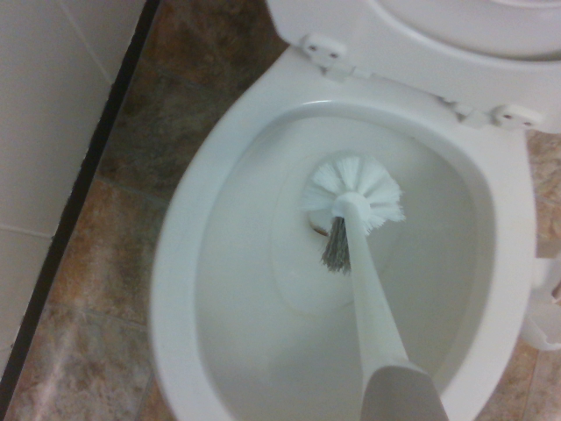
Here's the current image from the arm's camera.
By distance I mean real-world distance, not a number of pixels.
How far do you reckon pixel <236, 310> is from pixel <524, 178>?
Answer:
0.319 m.
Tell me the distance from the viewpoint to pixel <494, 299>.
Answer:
0.498 m.
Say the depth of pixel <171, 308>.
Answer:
0.469 m.
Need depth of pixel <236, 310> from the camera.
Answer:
0.575 m.
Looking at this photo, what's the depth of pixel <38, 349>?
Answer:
0.797 m.
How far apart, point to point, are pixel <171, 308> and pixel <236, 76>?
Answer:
0.489 m.
